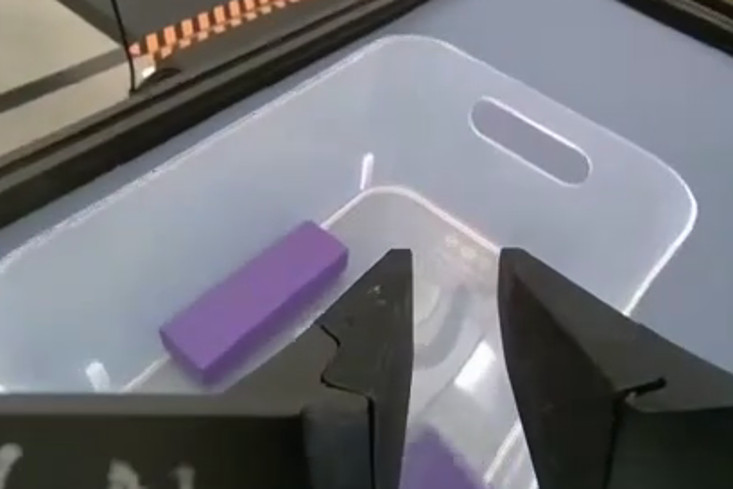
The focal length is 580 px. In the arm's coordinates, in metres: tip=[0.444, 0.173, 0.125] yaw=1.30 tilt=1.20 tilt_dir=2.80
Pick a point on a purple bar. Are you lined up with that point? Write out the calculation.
Purple bar: at (255, 300)
Where the gripper would land if lowered straight down: below the picture
Error right in the picture ~ -0.047 m
Error up in the picture ~ 0.063 m
Picture right, in the arm's axes = (cos(yaw), sin(yaw)) = (cos(1.30), sin(1.30)) = (0.267, 0.964)
Picture up, in the arm's axes = (-sin(yaw), cos(yaw)) = (-0.964, 0.267)
Move = error right * picture right + error up * picture up = -0.047 * (0.267, 0.964) + 0.063 * (-0.964, 0.267) = (-0.073, -0.028) m
Target = tip + move = (0.444, 0.173) + (-0.073, -0.028) = (0.371, 0.145) m
Distance to move = sqrt((-0.073)**2 + (-0.028)**2) = 0.078 m
Lined up (within 0.02 m)? 0.078 >= 0.02, so no
